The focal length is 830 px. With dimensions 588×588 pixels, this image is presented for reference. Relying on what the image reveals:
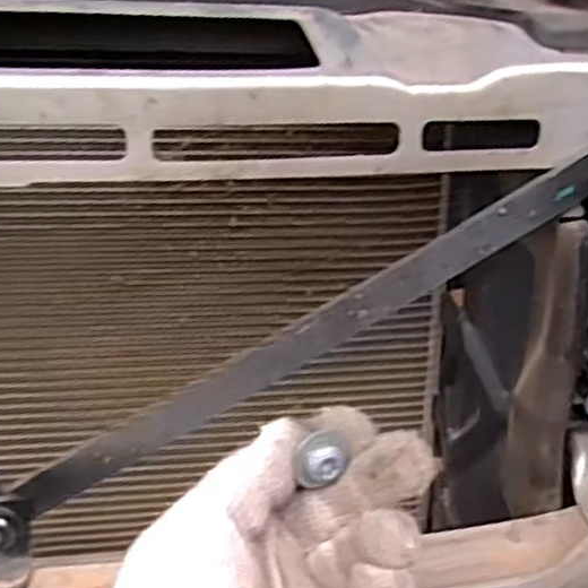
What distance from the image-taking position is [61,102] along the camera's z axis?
336mm

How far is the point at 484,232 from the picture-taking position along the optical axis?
15.40 inches

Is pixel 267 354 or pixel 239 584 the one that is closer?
pixel 239 584

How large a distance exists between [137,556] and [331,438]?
0.078 metres

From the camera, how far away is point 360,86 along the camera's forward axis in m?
0.362

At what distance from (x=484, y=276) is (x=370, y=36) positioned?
5.72 inches

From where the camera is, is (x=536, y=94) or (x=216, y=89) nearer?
(x=216, y=89)

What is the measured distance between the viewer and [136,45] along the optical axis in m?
0.424

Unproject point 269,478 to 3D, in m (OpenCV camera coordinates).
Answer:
(-0.008, 0.064, 0.296)

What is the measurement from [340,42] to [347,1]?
0.274 ft

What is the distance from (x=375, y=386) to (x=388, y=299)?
0.162 meters

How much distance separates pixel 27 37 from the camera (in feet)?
1.382

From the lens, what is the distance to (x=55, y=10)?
1.356 feet

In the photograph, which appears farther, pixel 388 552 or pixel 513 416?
pixel 513 416

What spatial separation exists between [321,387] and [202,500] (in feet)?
0.839

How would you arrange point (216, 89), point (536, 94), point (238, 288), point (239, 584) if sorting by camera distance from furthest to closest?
point (238, 288) > point (536, 94) > point (216, 89) > point (239, 584)

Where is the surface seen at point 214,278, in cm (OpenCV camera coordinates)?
(-4.7, -0.9, 49.7)

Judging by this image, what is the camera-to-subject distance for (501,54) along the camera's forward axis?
37.8 centimetres

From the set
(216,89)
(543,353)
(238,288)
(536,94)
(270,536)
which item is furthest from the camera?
(238,288)

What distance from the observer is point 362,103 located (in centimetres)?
36.5

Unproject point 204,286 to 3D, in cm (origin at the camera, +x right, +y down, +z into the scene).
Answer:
(-5.3, -0.5, 49.7)

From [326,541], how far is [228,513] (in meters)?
0.050

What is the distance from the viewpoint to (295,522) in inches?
12.32
